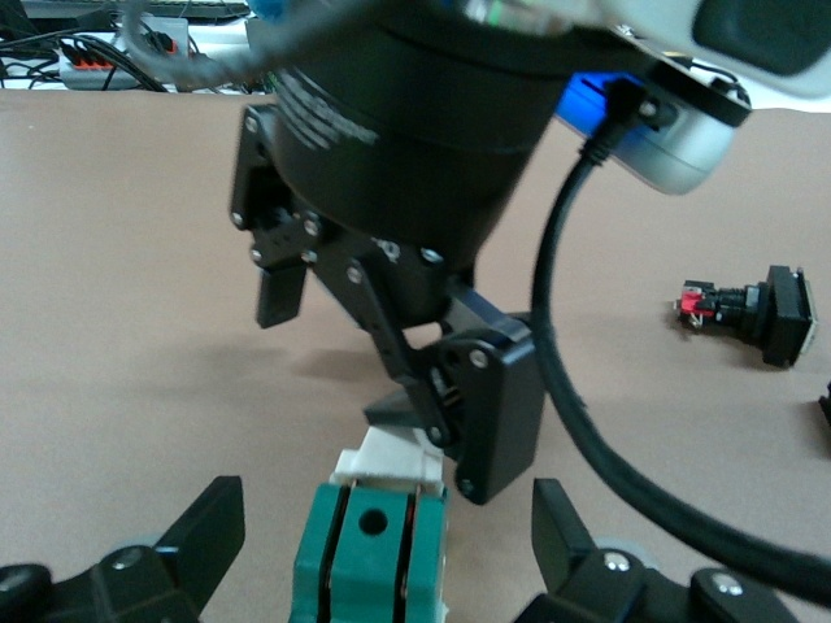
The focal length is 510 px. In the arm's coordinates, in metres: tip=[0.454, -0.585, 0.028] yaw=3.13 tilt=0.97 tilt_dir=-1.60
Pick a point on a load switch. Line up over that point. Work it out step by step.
Load switch: at (374, 560)
Spot straight below the gripper: (387, 507)
Error right in the picture: about -0.003 m
Error up in the picture: about -0.022 m
Picture right, in the arm's axes = (cos(yaw), sin(yaw)) = (cos(3.13), sin(3.13)) = (-1.000, 0.012)
Picture up, in the arm's axes = (-sin(yaw), cos(yaw)) = (-0.012, -1.000)
Move = error right * picture right + error up * picture up = -0.003 * (-1.000, 0.012) + (-0.022) * (-0.012, -1.000) = (0.003, 0.022) m
Goal = tip + move = (0.454, -0.585) + (0.003, 0.022) = (0.457, -0.563) m
Distance to move = sqrt(0.003^2 + 0.022^2) = 0.022 m
Lined up before the move (within 0.02 m)? 0.022 >= 0.02, so no
